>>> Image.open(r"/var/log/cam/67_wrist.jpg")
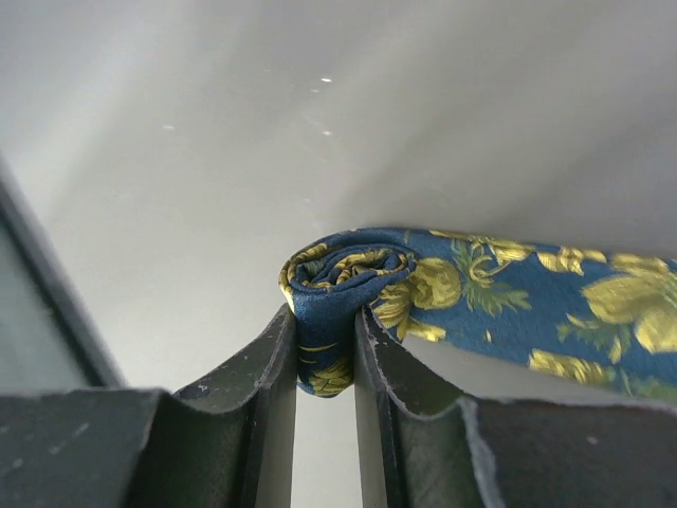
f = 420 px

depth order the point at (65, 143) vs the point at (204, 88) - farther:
The point at (65, 143)
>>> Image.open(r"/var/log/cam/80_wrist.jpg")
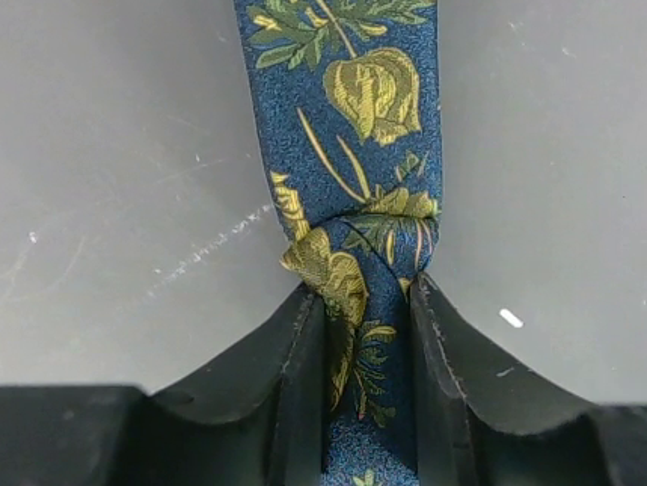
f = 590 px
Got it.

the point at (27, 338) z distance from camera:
16.5 centimetres
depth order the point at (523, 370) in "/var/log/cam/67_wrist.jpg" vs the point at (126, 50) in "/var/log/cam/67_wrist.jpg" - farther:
The point at (126, 50) in "/var/log/cam/67_wrist.jpg"
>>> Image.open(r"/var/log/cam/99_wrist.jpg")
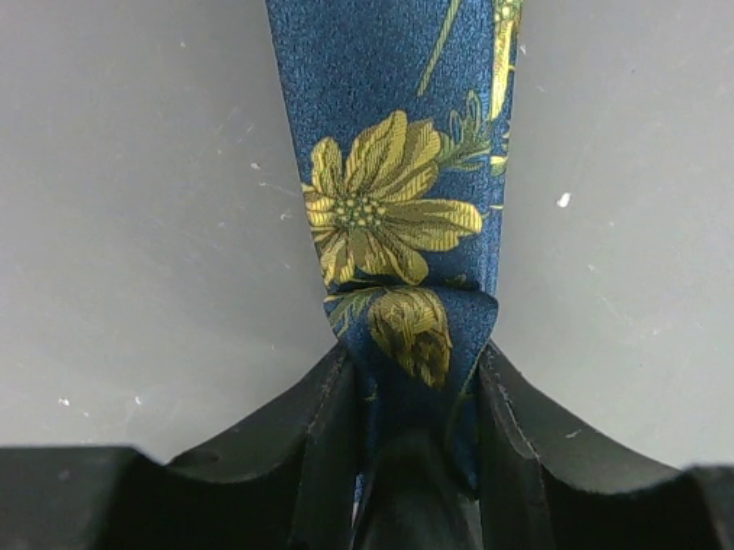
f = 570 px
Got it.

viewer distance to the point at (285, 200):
12.6 centimetres
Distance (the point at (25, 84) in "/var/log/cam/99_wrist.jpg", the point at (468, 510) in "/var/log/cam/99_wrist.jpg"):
12.4 centimetres
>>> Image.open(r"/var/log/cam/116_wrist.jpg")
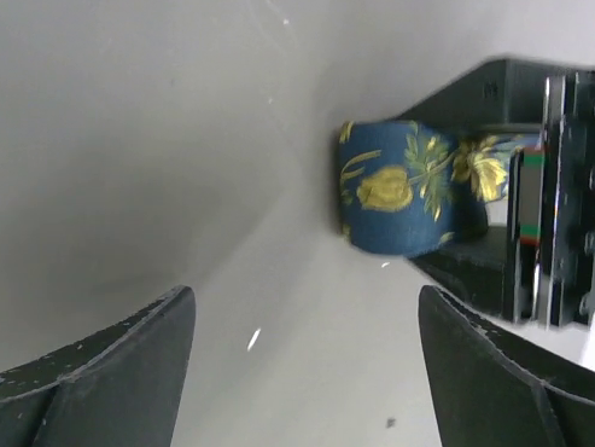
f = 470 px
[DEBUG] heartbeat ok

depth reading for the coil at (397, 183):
17.3 centimetres
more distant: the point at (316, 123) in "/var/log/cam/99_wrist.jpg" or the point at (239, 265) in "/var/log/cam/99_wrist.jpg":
The point at (239, 265) in "/var/log/cam/99_wrist.jpg"
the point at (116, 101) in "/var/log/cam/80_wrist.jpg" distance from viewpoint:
12.8 centimetres
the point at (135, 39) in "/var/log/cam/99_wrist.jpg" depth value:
10.6 centimetres
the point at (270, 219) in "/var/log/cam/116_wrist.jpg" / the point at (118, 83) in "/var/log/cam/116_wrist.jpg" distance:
7.4 centimetres
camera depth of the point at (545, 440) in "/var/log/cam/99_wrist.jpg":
7.8 centimetres
